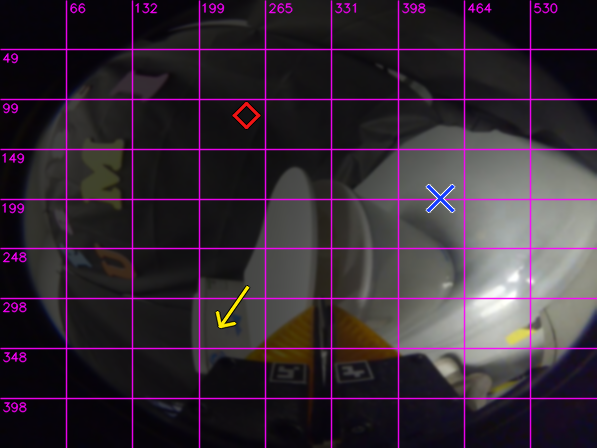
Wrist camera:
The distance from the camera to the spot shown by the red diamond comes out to 74.7 cm.
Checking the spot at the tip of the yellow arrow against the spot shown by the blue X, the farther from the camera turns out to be the spot shown by the blue X.
